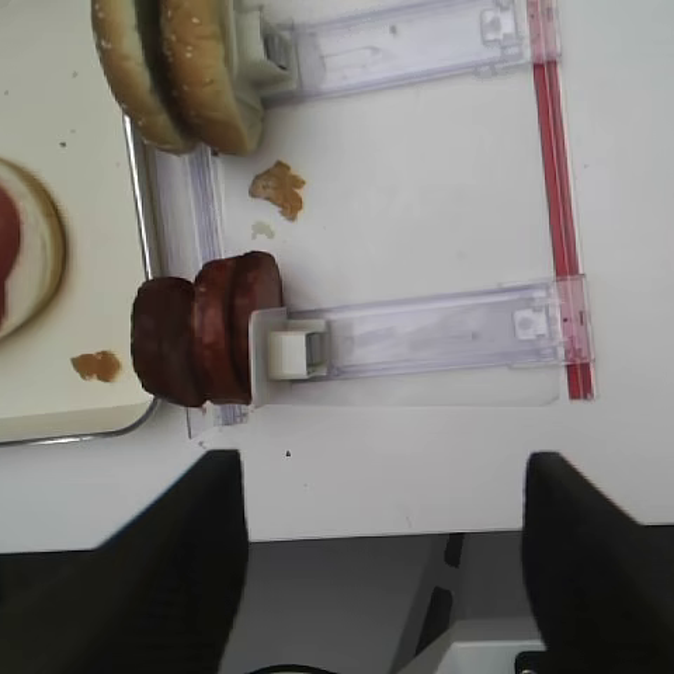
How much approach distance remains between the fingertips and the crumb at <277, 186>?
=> 22.1 cm
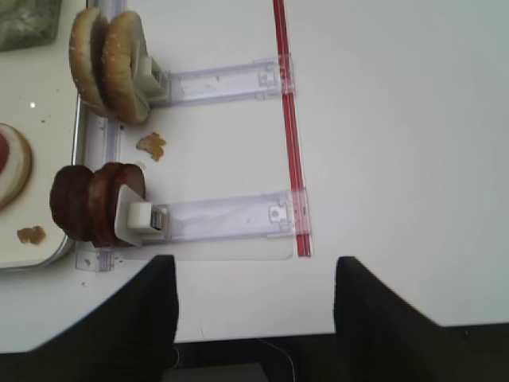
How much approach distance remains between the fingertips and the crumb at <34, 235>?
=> 19.4 cm
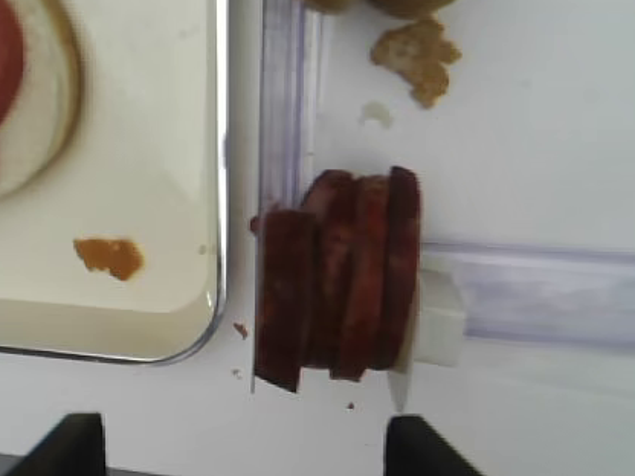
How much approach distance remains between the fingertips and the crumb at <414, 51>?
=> 14.3 cm
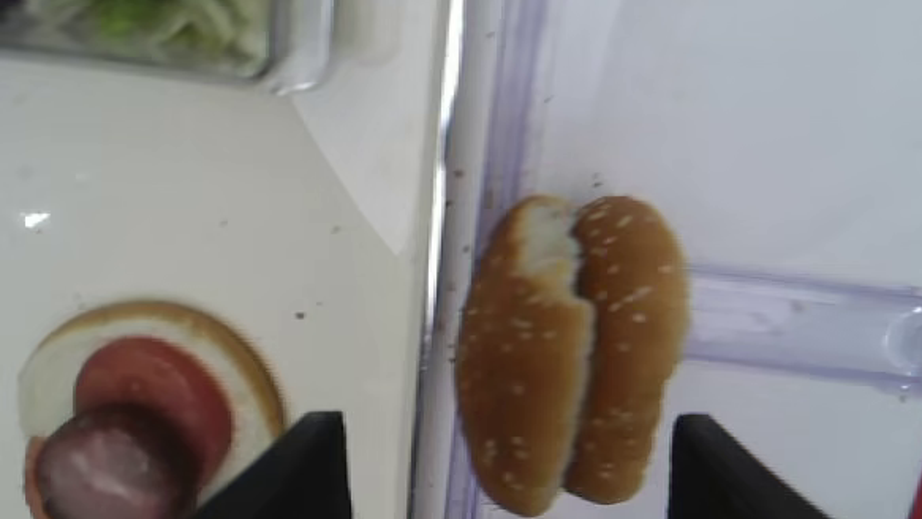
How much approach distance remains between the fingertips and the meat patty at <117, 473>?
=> 10.8 cm
